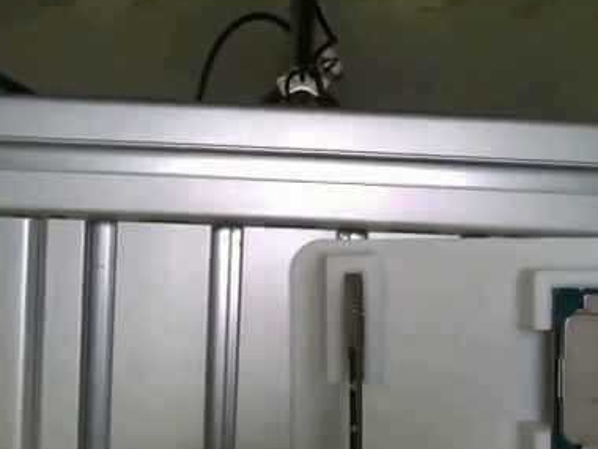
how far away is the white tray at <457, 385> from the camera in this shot 187 millimetres.
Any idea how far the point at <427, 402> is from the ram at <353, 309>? 46 millimetres.
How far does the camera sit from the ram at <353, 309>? 166 millimetres.
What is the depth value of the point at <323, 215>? 198 millimetres.
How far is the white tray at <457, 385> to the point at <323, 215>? 67 millimetres.
